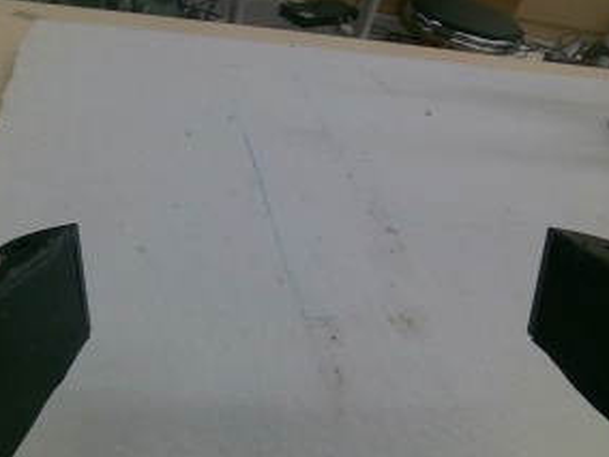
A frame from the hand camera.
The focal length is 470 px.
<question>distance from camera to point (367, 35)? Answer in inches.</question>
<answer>88.1 in</answer>
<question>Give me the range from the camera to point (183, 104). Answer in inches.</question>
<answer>11.0 in</answer>
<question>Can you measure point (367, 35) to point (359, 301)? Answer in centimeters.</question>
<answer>226.5 cm</answer>
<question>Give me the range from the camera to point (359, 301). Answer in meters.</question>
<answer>0.202 m</answer>
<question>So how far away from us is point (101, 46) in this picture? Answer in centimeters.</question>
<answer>30.7 cm</answer>
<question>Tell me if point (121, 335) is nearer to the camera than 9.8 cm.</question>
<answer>nope</answer>
